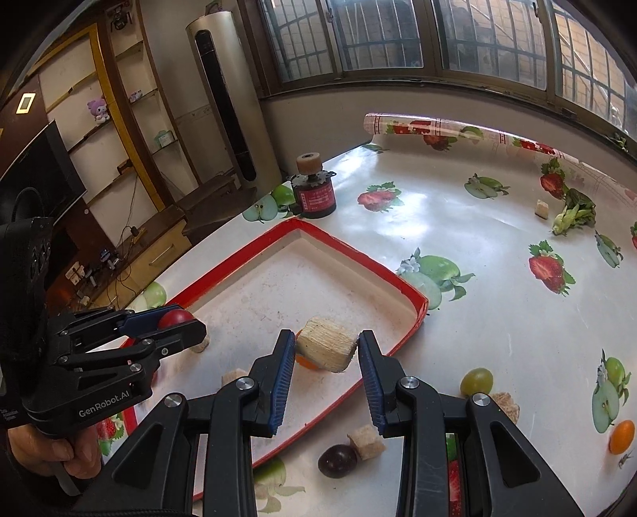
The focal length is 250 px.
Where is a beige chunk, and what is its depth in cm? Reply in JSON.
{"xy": [323, 341], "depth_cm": 11.5}
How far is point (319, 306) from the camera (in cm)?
24.2
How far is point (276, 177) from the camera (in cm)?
196.1
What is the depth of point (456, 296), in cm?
21.7
